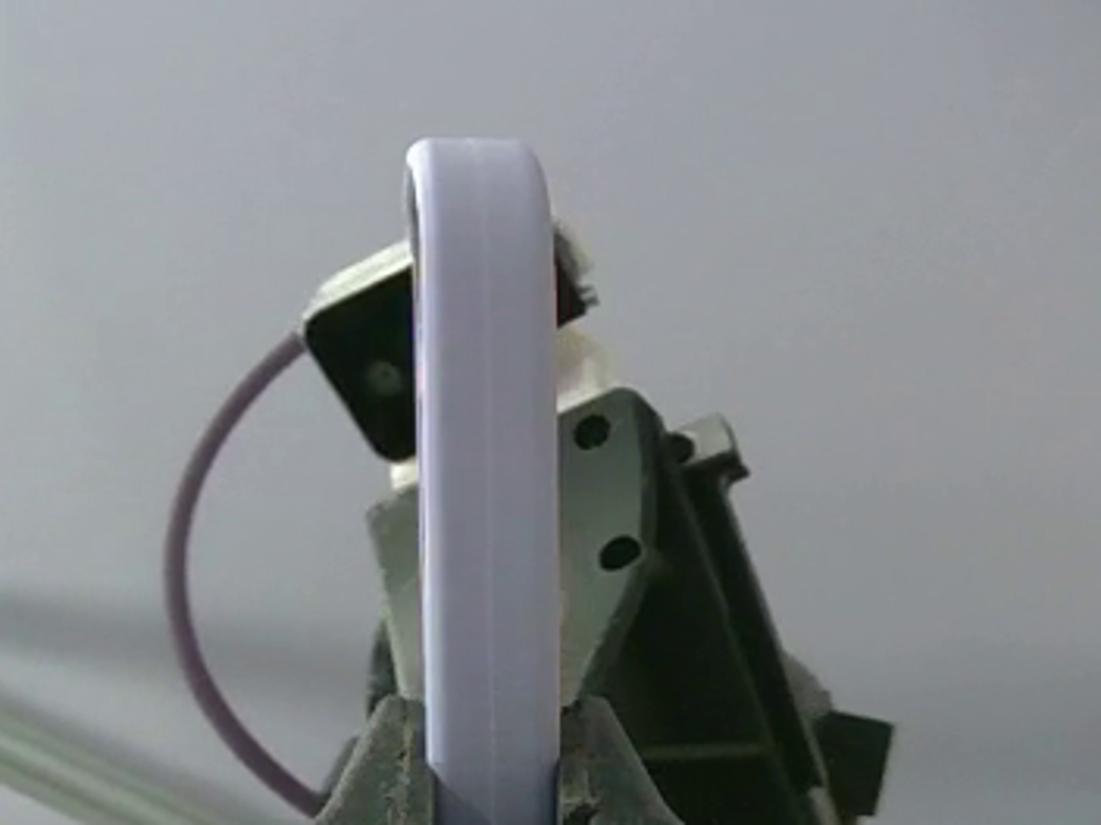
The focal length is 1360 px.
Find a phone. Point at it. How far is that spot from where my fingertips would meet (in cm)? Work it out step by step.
Where the fingertips would meet: at (501, 726), depth ≈ 15.0 cm
Phone: at (476, 182), depth ≈ 11.9 cm
Ahead = object depth − fingertip depth = 11.9 − 15.0 = -3.1 cm
Right of the fingertips ≈ -0.2 cm
Down from the fingertips ≈ -5.1 cm
Distance = √(ahead² + right² + down²) = √((-3.1)² + (-0.2)² + (-5.1)²) = 6.0 cm
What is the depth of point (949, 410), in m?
0.706
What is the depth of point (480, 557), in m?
0.117
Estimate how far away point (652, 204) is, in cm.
70.7
